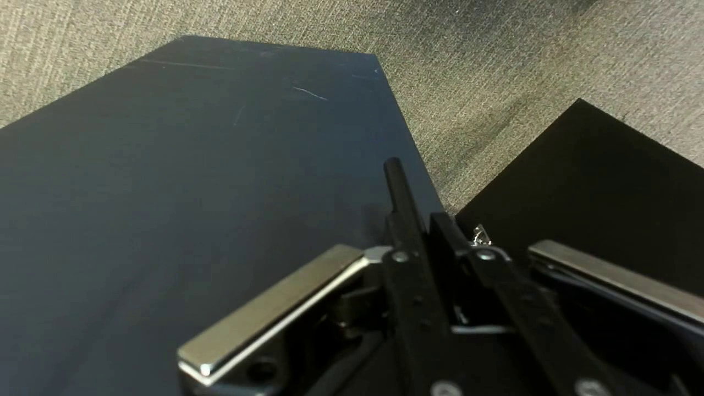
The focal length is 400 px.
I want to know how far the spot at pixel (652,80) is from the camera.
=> About 78.8 centimeters
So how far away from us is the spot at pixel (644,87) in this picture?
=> About 79.4 centimeters
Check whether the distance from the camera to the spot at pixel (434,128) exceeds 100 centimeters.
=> Nope
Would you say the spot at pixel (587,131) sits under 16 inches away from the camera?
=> Nope
